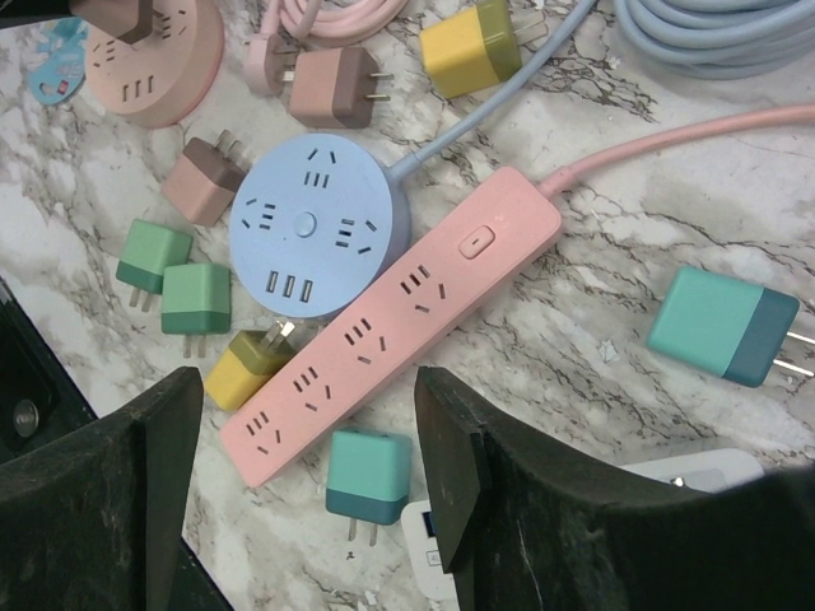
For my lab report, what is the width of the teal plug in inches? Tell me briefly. In reality, the teal plug is 1.8 inches wide.
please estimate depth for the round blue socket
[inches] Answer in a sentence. The z-distance from the camera to the round blue socket is 12.4 inches.
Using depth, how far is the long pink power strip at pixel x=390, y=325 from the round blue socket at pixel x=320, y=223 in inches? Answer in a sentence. The long pink power strip and the round blue socket are 2.8 inches apart.
